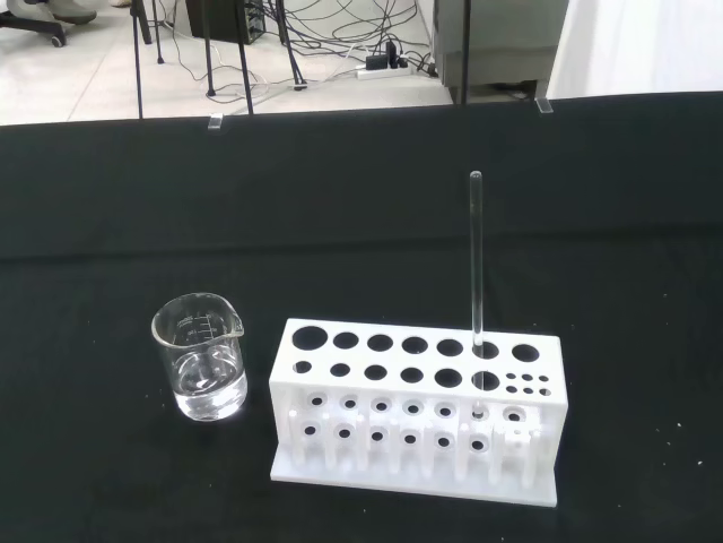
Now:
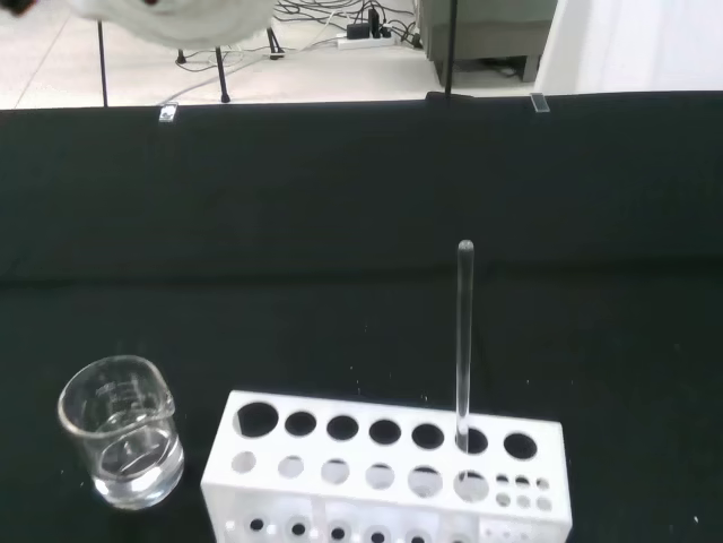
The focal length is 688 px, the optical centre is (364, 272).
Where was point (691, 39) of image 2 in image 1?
[684, 50]
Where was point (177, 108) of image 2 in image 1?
[224, 117]
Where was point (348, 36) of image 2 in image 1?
[367, 67]
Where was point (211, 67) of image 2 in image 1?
[239, 99]
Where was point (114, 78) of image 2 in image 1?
[149, 111]
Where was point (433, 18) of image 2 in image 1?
[447, 47]
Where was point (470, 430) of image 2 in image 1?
[484, 342]
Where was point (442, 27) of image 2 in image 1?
[455, 55]
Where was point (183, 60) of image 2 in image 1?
[213, 93]
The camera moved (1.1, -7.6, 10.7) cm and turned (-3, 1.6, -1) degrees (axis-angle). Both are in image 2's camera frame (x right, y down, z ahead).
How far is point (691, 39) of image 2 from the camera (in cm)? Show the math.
Same point in image 1: (684, 50)
Lens distortion: small
Corrected for the turn = (684, 50) rotated by (3, -1.6, 1) degrees = (671, 18)
Disparity in y = 18 - 39 = -21 px
Pixels from centre = 18 - 272 = -254 px
Depth = (focal length * move down - pixels from centre * move ahead) / disparity = (688 * (-7.6) - (-254) * 10.7) / (-21) = (-5228.8 - (-2717.8)) / (-21) = -2511 / (-21) = 119.6 cm
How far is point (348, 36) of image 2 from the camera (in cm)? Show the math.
Same point in image 1: (367, 67)
Lens distortion: small
Corrected for the turn = (367, 67) rotated by (3, -1.6, 1) degrees = (352, 27)
Disparity in y = 27 - 36 = -9 px, too small to triangulate
Estimated depth ≈ 264.6 cm
